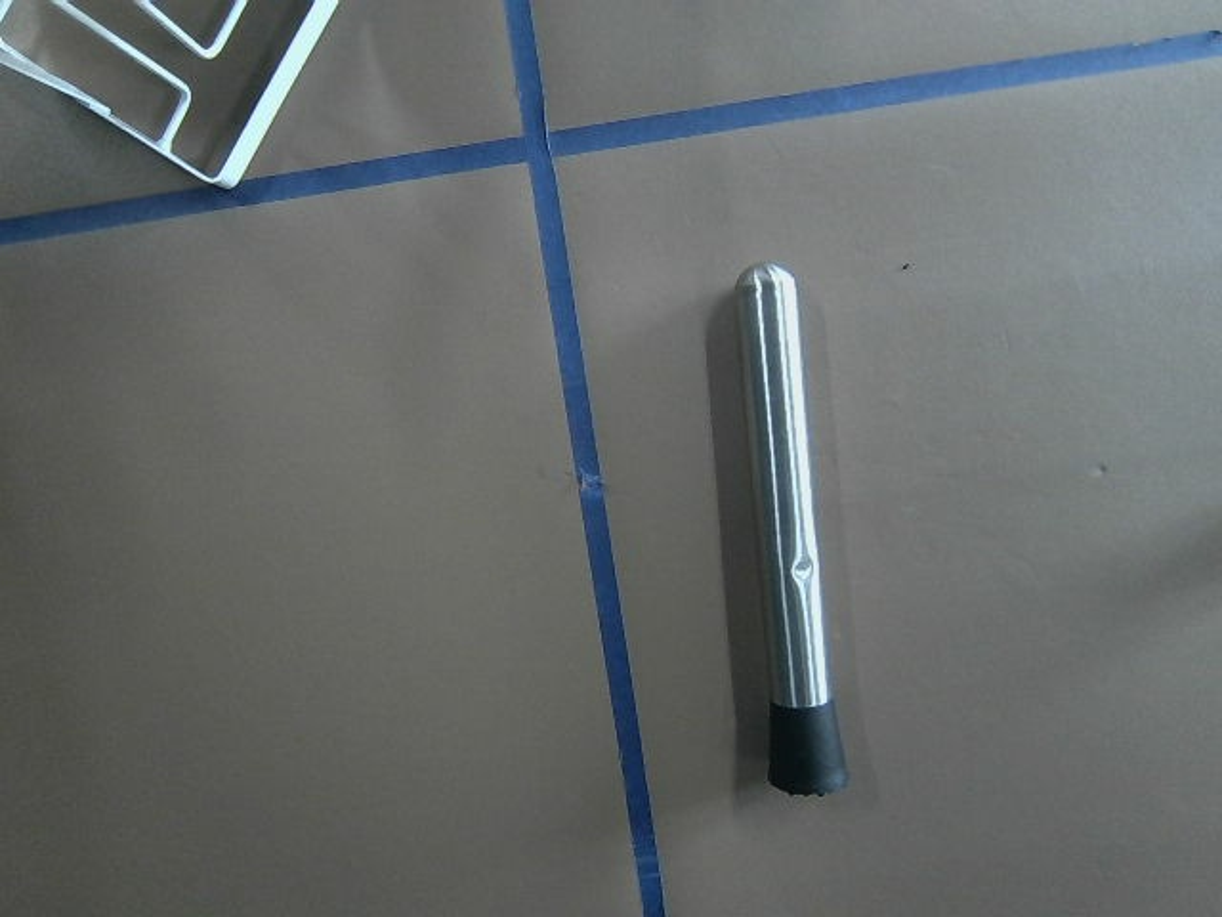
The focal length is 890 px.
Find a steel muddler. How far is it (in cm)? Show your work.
Position in the image: (791, 535)
Edge pixels: (775, 265), (808, 795)
Apparent span = √((808 - 775)² + (795 - 265)²) = 531 px
Real span ≈ 20.6 cm
Depth = focal length × real span / apparent span = 890 × 20.6 / 531 = 34.5 cm
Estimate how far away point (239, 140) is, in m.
0.34
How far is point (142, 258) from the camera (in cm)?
35.1
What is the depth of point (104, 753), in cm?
37.4
